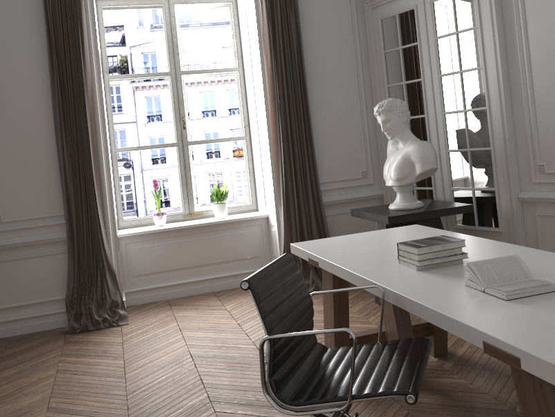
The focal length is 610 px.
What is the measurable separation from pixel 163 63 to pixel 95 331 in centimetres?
493

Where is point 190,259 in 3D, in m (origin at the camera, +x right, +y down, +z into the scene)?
(-0.85, 0.49, 6.09)

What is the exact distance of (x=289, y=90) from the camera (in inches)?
227

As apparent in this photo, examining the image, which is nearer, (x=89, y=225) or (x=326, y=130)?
(x=89, y=225)

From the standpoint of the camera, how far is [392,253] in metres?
3.27

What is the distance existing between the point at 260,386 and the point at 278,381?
5.02ft

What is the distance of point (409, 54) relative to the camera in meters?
5.53

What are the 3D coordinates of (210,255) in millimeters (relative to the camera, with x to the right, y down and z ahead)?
(-660, 459, 6139)

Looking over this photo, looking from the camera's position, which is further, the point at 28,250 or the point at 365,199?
the point at 365,199

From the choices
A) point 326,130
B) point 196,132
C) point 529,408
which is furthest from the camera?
point 196,132

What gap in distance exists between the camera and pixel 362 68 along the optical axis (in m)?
6.05

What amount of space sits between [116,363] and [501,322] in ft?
10.1

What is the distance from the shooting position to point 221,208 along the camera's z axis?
20.3 feet

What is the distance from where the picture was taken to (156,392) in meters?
3.77

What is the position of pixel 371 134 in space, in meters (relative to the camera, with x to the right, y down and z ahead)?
(0.96, -0.74, 6.13)

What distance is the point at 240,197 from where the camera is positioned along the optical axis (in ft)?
30.7

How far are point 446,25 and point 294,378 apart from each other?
3.81m

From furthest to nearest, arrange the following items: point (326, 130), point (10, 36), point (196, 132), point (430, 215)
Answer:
point (196, 132), point (326, 130), point (10, 36), point (430, 215)

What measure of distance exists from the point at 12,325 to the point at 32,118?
1761mm

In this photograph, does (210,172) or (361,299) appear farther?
(210,172)

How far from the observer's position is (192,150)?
9.18m

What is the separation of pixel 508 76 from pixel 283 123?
2074 mm

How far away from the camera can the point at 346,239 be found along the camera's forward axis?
3.83 metres
